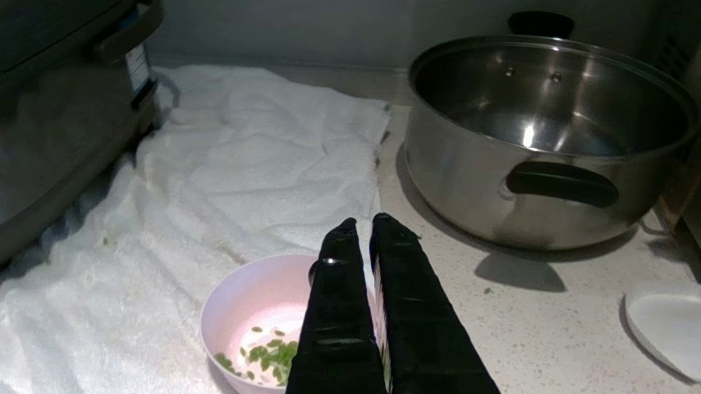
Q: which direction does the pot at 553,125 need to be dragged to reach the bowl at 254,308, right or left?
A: Left.
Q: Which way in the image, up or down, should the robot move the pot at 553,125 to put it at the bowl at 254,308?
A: Down.
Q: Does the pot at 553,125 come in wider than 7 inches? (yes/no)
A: Yes.
